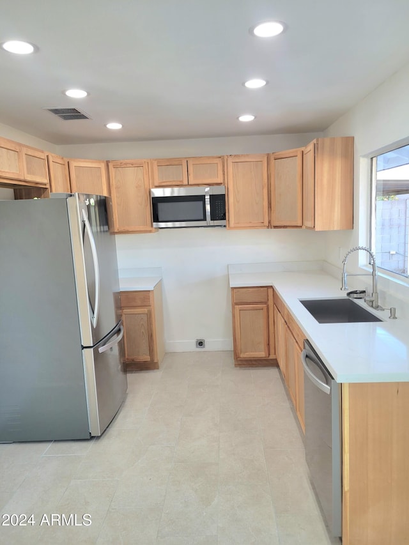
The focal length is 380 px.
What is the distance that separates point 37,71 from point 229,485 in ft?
8.24

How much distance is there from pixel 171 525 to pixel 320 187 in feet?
8.38

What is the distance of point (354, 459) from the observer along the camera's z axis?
1.62 meters

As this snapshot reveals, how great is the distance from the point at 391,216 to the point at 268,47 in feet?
4.77

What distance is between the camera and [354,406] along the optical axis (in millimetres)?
1609

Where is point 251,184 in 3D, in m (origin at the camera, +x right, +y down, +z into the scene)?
(0.47, -0.87, 3.83)

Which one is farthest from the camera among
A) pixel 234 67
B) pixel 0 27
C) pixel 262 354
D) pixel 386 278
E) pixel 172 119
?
pixel 262 354

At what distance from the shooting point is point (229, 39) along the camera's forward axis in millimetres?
1741

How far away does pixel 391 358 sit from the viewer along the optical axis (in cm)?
170

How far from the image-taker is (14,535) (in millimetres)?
1945

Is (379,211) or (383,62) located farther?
(379,211)

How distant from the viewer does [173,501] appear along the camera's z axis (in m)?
2.11

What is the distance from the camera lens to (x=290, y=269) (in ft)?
13.8

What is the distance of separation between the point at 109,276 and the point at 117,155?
5.68 ft

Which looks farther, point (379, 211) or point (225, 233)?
point (225, 233)

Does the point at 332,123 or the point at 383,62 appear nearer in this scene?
the point at 383,62

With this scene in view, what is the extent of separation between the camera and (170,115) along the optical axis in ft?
9.91

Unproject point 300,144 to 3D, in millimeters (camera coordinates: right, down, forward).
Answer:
(1015, -1356, 4051)

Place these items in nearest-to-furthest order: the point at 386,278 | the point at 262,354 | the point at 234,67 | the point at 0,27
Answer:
the point at 0,27 → the point at 234,67 → the point at 386,278 → the point at 262,354

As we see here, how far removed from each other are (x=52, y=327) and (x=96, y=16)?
190 cm

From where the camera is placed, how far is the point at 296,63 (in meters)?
2.05

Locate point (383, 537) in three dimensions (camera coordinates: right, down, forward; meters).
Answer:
(0.77, 1.14, 1.65)

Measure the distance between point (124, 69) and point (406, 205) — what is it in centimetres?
187
